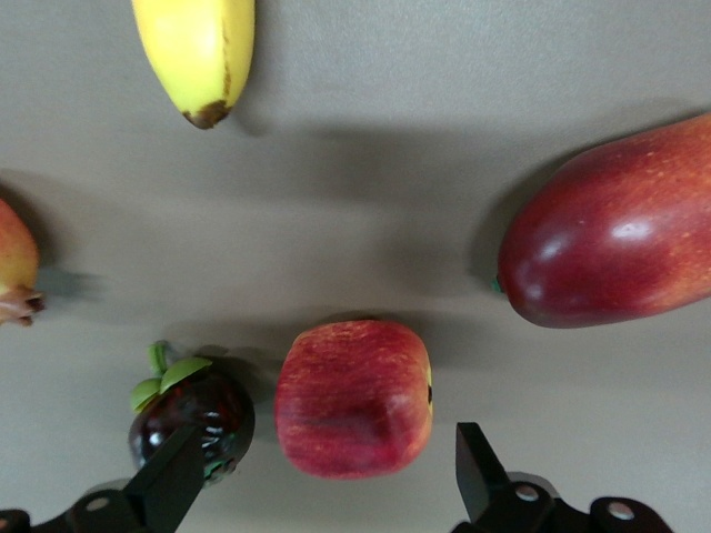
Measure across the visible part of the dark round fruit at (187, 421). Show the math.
Real size ≈ 5.3 cm
Endpoints: (143, 411), (252, 436)
Size in the image = √((252 − 143)² + (436 − 411)²) = 112 px
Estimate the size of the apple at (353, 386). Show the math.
Real size ≈ 6.6 cm
Endpoints: (353, 321), (353, 478)
Size in the image = 478 − 321 = 157 px
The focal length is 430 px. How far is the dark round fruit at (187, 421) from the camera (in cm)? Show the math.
Distance = focal length × real size ÷ size in the image = 430 × 5.3 ÷ 112 = 20.3 cm
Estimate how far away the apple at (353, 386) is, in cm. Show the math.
Distance = focal length × real size ÷ size in the image = 430 × 6.6 ÷ 157 = 18.1 cm
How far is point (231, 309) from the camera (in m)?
0.222
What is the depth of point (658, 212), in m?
0.136
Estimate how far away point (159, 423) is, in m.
0.195
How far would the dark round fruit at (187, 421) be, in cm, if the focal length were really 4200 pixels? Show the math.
Distance = focal length × real size ÷ size in the image = 4200 × 5.3 ÷ 112 = 198.8 cm
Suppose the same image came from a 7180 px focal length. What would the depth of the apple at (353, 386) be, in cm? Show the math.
Distance = focal length × real size ÷ size in the image = 7180 × 6.6 ÷ 157 = 301.8 cm
